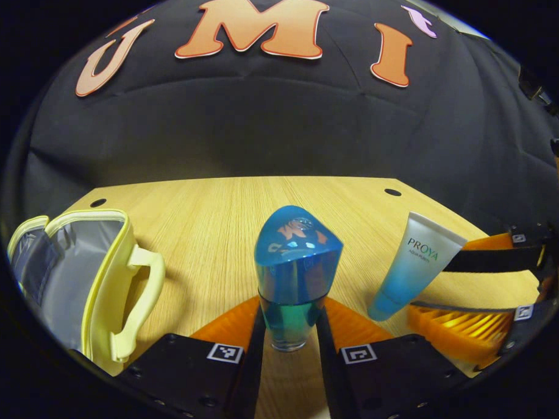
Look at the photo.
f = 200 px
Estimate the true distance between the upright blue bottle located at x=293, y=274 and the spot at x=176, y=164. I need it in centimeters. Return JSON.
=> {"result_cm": 55.0}
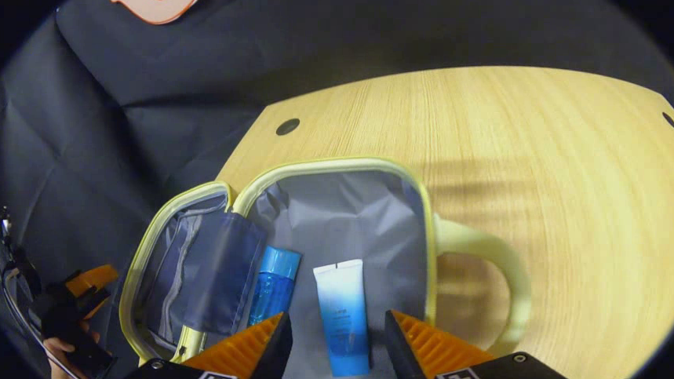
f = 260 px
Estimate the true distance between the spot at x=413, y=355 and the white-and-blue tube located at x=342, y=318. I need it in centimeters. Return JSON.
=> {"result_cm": 12.8}
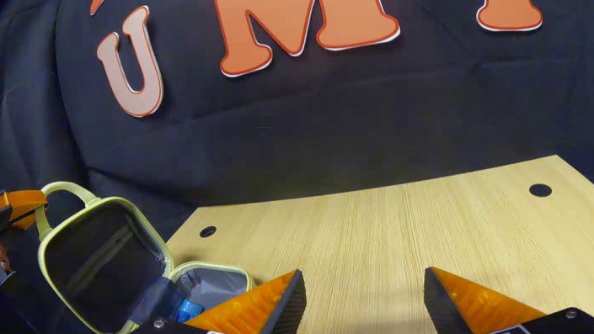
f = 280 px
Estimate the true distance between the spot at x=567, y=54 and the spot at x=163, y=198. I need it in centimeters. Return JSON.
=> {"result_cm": 118.2}
